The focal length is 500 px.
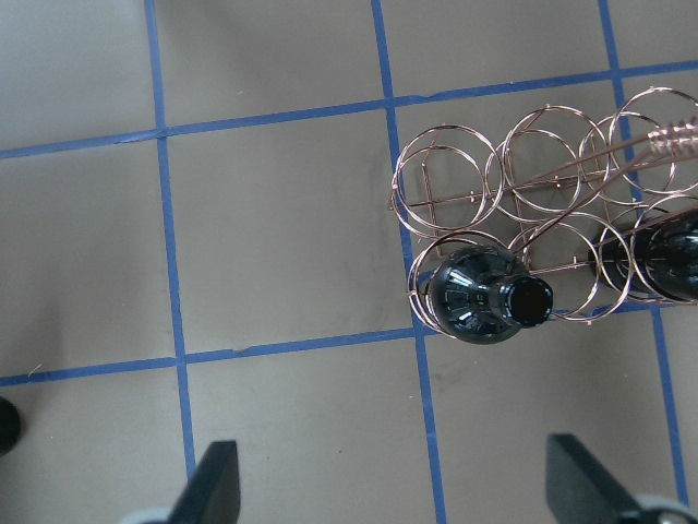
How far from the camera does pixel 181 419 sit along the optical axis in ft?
1.682

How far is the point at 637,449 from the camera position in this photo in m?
0.496

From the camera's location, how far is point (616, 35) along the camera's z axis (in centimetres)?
52.2

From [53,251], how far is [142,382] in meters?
0.167

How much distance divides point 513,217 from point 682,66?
253 millimetres

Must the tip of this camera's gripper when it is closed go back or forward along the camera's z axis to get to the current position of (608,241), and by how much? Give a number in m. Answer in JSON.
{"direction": "forward", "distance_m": 0.270}

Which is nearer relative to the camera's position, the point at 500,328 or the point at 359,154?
the point at 500,328

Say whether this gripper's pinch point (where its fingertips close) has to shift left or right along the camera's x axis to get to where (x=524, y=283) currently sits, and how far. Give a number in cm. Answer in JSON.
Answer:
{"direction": "right", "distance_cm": 7.5}

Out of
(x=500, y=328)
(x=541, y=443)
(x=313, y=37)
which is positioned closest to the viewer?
(x=500, y=328)

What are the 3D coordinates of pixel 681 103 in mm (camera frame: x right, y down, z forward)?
(335, -160, 515)

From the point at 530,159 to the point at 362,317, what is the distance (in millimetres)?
235

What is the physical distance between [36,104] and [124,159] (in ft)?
0.382

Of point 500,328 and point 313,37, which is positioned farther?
point 313,37

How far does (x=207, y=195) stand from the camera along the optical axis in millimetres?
525

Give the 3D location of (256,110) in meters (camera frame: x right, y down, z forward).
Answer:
(-0.104, -0.155, 0.529)

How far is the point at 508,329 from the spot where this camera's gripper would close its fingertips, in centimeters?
20.5

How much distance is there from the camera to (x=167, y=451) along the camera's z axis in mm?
511

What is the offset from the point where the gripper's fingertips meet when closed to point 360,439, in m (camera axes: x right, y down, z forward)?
(-0.006, 0.121, 0.346)

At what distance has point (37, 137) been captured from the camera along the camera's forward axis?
1.756 ft

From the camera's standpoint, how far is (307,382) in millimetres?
511

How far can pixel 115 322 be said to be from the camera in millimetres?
521

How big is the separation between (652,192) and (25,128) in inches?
25.71

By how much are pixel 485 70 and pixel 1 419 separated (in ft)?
1.984

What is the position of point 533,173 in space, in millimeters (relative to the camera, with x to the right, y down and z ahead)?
(183, -88, 516)

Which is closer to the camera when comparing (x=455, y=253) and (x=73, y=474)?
(x=455, y=253)

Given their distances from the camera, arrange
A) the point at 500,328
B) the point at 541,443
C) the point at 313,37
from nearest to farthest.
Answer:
the point at 500,328 → the point at 541,443 → the point at 313,37

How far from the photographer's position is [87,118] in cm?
53.4
